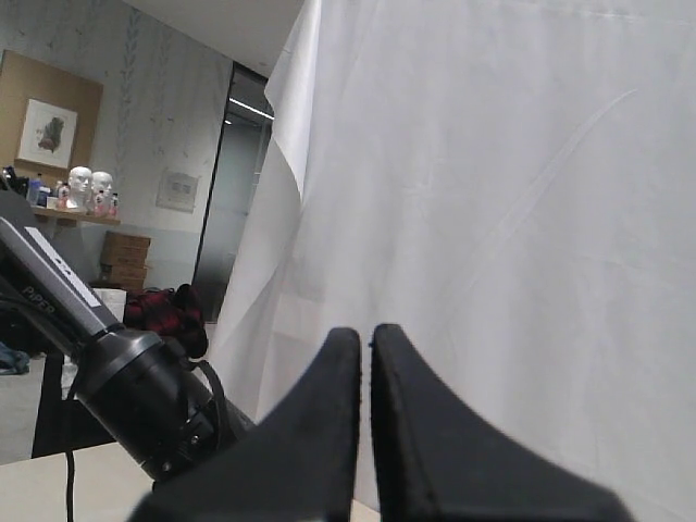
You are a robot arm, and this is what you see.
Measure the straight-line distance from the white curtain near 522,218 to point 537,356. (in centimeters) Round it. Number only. 19
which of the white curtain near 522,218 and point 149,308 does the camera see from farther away point 149,308
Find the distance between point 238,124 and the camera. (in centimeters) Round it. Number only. 477
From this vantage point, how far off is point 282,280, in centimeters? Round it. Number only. 100
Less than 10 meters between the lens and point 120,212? yes
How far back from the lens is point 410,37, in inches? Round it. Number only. 37
